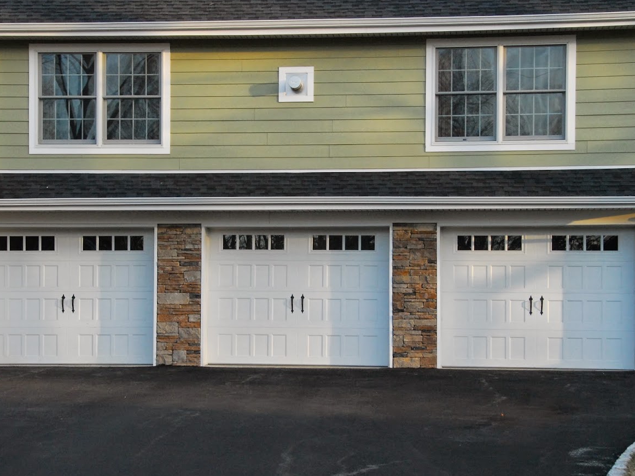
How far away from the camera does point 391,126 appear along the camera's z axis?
500 inches

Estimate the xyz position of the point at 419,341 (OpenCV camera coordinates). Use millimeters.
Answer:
(1558, 1595, 12373)

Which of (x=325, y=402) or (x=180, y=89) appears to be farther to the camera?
(x=180, y=89)

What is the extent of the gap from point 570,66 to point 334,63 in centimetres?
362

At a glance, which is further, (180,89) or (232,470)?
(180,89)

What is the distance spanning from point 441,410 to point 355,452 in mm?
2302

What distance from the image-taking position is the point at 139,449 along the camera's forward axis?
23.5ft

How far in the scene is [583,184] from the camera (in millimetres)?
12148

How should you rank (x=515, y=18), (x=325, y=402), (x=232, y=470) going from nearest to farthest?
(x=232, y=470)
(x=325, y=402)
(x=515, y=18)

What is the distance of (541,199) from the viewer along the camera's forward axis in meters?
11.8

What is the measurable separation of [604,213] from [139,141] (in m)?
7.28

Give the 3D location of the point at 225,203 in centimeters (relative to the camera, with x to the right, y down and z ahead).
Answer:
(-139, -52, 1209)

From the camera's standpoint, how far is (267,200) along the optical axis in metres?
12.1

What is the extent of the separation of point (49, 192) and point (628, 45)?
918cm

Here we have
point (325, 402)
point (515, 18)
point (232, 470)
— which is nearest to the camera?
point (232, 470)

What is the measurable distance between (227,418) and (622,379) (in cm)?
605

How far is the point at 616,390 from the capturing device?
1055cm

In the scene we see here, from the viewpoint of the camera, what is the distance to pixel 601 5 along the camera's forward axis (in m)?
12.4

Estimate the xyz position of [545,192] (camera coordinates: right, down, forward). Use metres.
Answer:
(3.37, -0.68, 12.03)

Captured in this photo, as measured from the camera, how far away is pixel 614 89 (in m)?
12.5

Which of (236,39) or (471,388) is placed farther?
(236,39)

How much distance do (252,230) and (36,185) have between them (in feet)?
11.4

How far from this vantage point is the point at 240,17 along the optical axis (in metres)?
12.6
